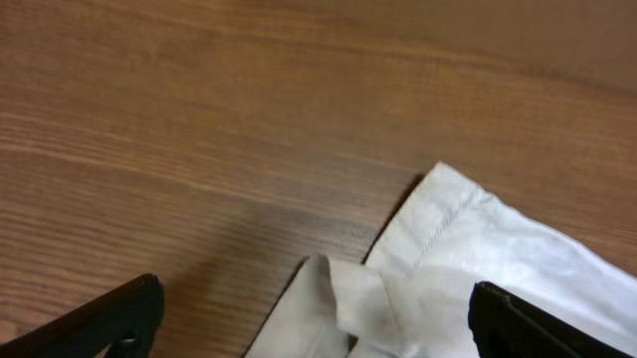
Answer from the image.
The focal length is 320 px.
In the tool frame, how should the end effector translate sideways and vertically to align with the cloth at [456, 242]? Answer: 8.7 cm right, 5.3 cm down.
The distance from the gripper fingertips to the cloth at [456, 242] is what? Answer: 13.9 cm.
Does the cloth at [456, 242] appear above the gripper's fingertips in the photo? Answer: Yes.
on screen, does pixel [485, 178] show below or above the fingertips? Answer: Above.
